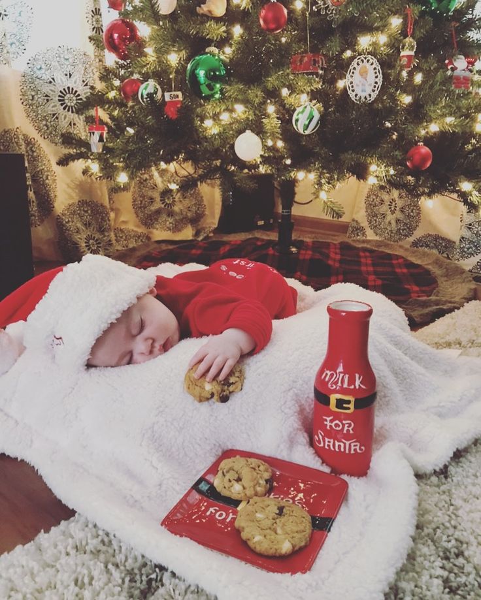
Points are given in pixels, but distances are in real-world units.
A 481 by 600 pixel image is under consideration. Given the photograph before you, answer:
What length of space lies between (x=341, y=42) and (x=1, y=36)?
1.35 meters

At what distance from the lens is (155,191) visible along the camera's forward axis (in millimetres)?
2346

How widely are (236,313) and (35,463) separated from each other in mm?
394

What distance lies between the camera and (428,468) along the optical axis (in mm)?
696

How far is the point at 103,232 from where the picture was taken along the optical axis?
224 centimetres

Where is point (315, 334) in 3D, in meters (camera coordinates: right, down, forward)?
(0.13, 0.06, 0.82)

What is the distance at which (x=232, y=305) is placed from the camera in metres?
0.88

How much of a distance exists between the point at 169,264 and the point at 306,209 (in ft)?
4.84

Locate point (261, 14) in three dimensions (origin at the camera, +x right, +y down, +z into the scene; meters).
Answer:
(0.05, -0.75, 1.28)

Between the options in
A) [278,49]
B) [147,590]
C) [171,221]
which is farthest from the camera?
[171,221]

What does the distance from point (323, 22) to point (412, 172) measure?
518 mm

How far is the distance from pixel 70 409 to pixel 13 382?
142mm

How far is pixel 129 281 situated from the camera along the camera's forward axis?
0.81m

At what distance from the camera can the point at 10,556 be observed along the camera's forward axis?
0.57 meters

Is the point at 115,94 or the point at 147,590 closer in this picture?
the point at 147,590

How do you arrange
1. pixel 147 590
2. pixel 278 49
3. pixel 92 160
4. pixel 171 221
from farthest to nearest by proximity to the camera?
pixel 171 221 → pixel 92 160 → pixel 278 49 → pixel 147 590

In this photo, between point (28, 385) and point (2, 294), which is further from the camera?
point (2, 294)

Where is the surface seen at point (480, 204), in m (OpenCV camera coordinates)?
(0.72, -0.29, 1.45)

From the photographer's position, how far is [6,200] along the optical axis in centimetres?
157

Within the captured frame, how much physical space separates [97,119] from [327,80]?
0.77 m

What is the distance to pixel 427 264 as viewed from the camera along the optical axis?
1.94 m

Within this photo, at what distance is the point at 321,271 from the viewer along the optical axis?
1.80 metres

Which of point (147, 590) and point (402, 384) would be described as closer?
point (147, 590)
